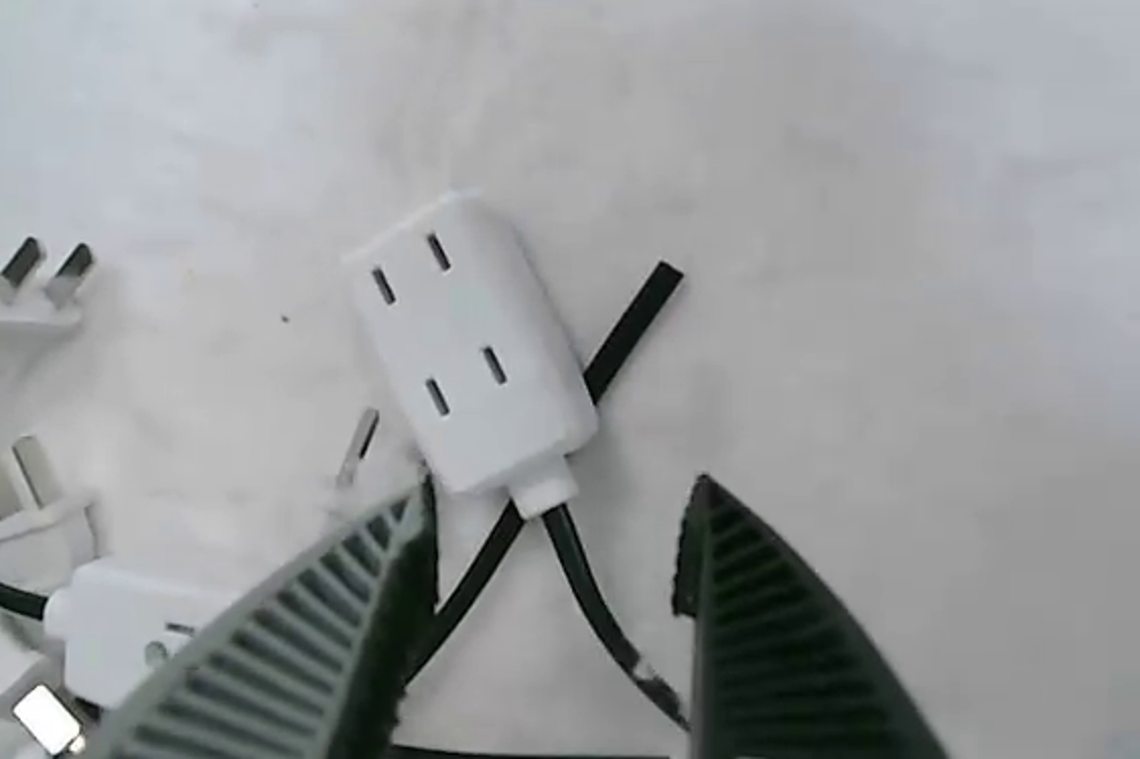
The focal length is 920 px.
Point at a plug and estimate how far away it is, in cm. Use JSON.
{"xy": [479, 364], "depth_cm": 16.5}
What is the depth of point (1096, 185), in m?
0.143
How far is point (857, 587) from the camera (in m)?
0.158
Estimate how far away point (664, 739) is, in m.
0.168
